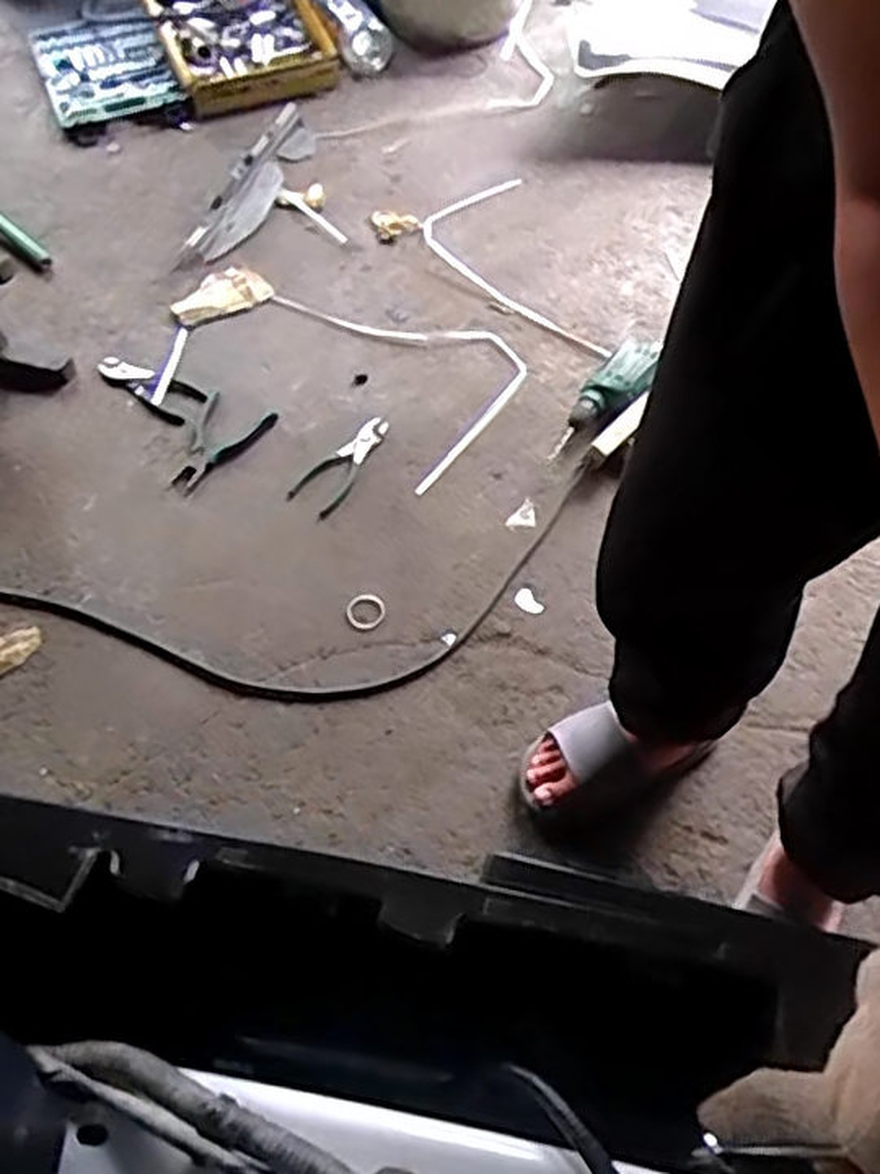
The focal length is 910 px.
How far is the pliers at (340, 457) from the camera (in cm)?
138.7
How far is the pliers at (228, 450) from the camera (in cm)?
144.0
